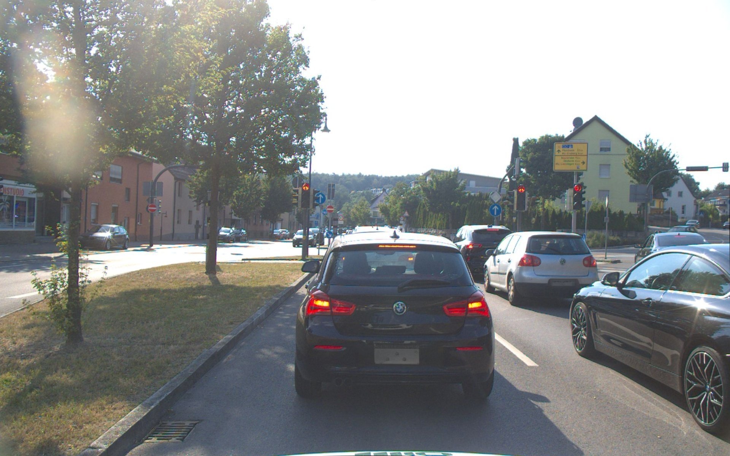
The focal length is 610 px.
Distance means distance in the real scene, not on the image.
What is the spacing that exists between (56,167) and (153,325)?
26.0 metres

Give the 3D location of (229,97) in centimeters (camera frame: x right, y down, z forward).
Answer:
(-367, -314, 1587)

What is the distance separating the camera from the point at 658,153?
56.8m

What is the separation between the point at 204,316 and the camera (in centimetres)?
944

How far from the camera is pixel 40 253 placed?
30.7 m

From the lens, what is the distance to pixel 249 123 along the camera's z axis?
1467cm

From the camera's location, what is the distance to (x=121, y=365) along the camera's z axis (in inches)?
236

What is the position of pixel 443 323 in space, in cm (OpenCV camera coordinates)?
(58, 75, 487)

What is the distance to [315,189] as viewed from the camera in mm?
28925

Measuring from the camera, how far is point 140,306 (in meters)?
10.6

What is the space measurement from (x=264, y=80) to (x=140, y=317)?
24.3 ft

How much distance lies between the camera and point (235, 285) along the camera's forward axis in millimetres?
14518

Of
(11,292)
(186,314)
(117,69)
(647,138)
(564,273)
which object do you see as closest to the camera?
(117,69)

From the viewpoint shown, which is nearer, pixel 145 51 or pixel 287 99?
pixel 145 51

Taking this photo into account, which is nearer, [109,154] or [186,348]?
[186,348]

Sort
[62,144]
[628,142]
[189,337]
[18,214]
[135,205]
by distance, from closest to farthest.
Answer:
[62,144], [189,337], [18,214], [135,205], [628,142]

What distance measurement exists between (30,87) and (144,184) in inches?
1997

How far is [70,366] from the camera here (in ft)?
19.5

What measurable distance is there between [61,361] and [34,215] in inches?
1391

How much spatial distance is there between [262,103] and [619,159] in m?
61.7

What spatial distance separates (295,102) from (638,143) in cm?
5159

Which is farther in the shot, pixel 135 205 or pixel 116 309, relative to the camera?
pixel 135 205

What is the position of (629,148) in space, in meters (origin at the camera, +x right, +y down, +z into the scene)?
(25.07, -7.02, 59.48)
